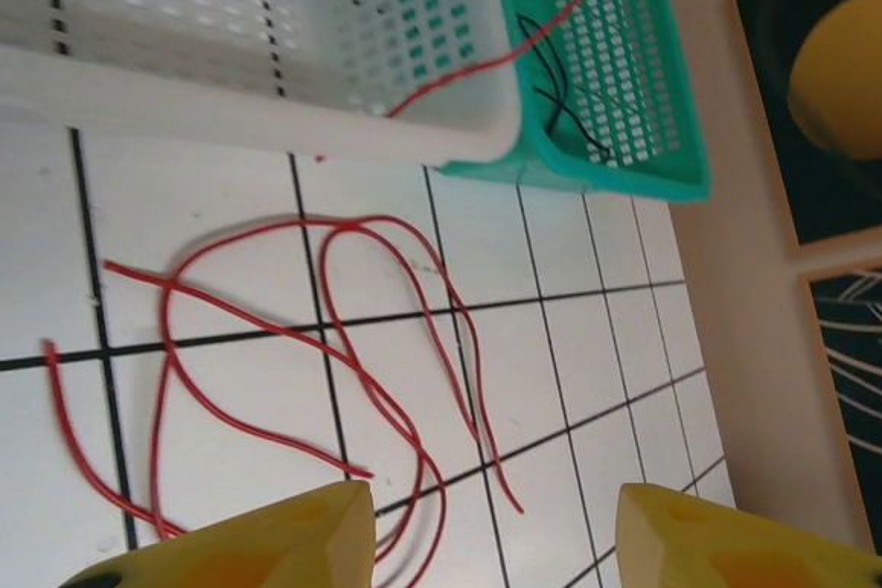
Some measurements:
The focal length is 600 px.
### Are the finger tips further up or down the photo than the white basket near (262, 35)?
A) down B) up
A)

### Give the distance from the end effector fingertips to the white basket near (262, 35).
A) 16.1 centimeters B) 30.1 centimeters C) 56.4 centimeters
B)

